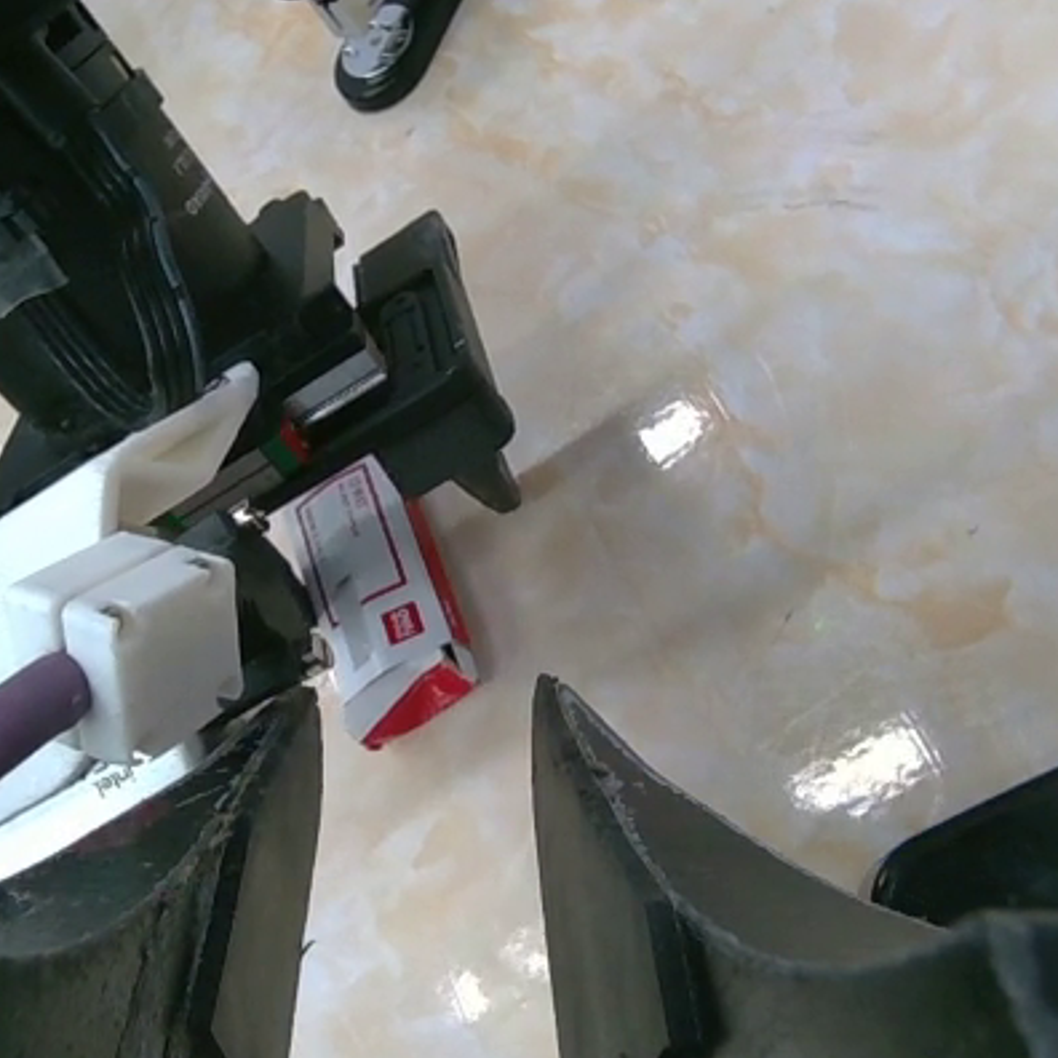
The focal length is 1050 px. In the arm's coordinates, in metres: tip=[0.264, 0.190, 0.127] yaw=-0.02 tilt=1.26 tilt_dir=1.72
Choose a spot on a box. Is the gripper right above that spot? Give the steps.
Box: pixel (364, 546)
Spot straight below the gripper: (664, 802)
Gap right in the image ≈ -0.076 m
Gap up in the image ≈ 0.072 m
Image right, in the arm's axes = (cos(yaw), sin(yaw)) = (cos(-0.02), sin(-0.02)) = (1.000, -0.020)
Image up, in the arm's axes = (-sin(yaw), cos(yaw)) = (0.020, 1.000)
Move = gap right * image right + gap up * image up = -0.076 * (1.000, -0.020) + 0.072 * (0.020, 1.000) = (-0.075, 0.074) m
Goal = tip + move = (0.264, 0.190) + (-0.075, 0.074) = (0.189, 0.264) m
Distance to move = sqrt((-0.075)^2 + 0.074^2) = 0.105 m
Lined up (within 0.02 m)? 0.105 >= 0.02, so no
